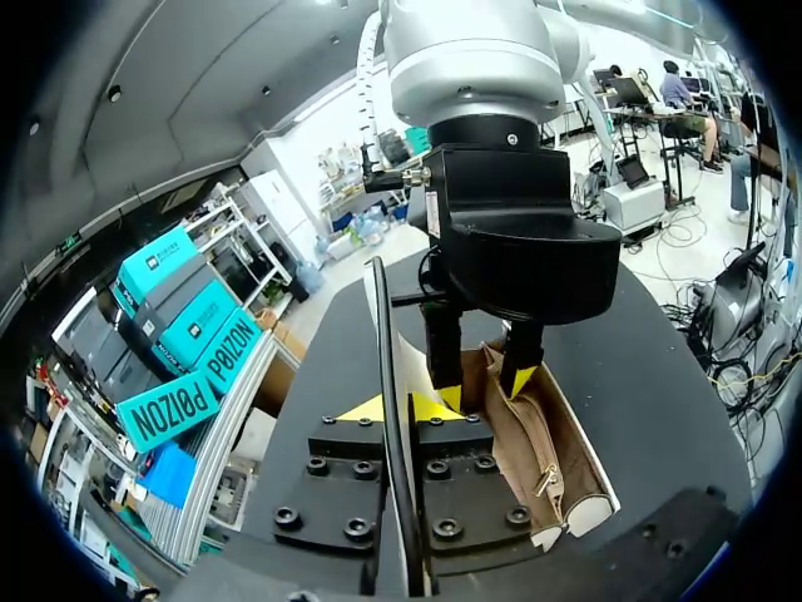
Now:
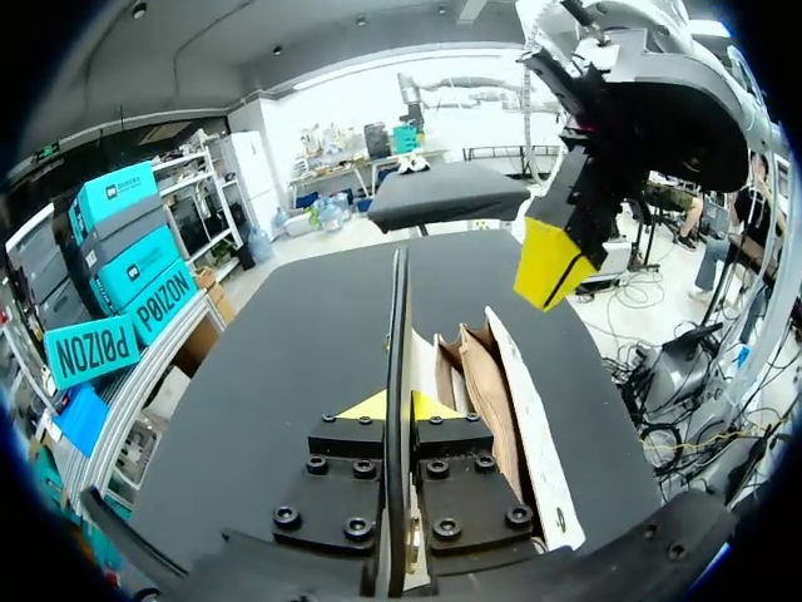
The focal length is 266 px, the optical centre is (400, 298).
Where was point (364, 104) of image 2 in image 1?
[368, 116]
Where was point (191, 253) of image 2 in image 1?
[243, 300]
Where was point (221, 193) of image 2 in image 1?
[257, 237]
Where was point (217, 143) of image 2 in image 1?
[239, 191]
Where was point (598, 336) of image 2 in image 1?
[654, 285]
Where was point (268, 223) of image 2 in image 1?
[312, 253]
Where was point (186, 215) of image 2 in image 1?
[228, 265]
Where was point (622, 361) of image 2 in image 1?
[682, 305]
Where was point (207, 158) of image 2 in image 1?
[233, 208]
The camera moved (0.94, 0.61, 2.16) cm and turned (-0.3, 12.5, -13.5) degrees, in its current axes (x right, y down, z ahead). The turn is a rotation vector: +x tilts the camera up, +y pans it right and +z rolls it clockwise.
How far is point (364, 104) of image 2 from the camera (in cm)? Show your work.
Same point in image 1: (368, 116)
Lens distortion: too large to triangulate
Estimated depth ~ 390.8 cm
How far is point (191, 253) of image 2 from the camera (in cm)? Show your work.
Same point in image 1: (243, 300)
Lens distortion: too large to triangulate
Estimated depth ~ 240.8 cm
